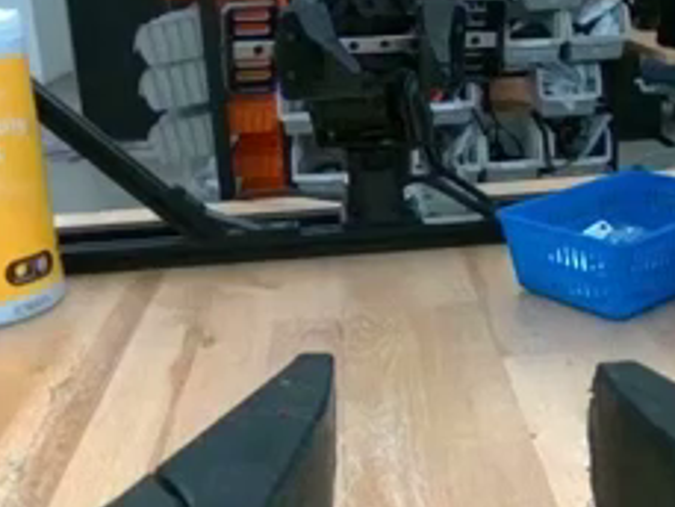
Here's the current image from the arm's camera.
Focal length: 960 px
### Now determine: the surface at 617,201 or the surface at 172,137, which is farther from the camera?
surface at 172,137

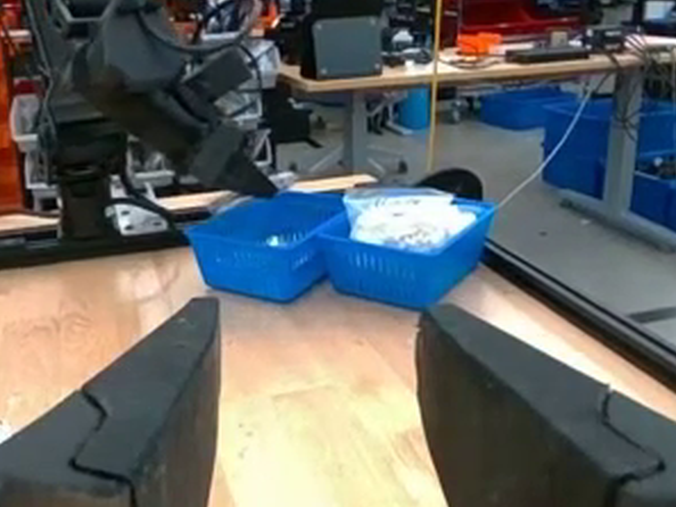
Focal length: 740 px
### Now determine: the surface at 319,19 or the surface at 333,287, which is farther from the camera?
surface at 319,19

